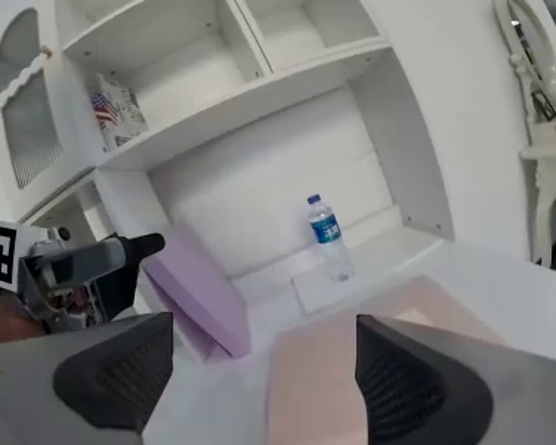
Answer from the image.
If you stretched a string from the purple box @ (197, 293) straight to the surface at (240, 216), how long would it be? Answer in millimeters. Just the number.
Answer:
306
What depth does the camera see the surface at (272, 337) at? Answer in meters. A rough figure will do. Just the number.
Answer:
0.49
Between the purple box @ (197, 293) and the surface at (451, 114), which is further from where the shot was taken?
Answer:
surface at (451, 114)
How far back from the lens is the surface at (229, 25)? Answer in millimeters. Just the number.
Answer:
414
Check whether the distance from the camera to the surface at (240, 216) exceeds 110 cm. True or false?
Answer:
False.
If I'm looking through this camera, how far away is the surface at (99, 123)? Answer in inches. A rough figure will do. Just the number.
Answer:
16
